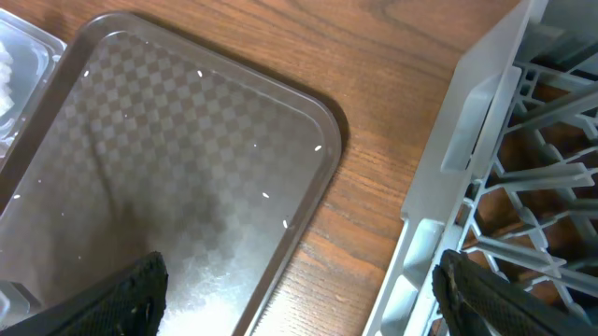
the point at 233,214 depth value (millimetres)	279
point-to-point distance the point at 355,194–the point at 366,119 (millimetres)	68
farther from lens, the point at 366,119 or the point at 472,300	point at 366,119
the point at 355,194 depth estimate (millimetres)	268
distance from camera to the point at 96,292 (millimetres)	66
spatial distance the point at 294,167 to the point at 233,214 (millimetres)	71
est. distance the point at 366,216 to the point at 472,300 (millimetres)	190
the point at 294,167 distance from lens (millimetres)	276
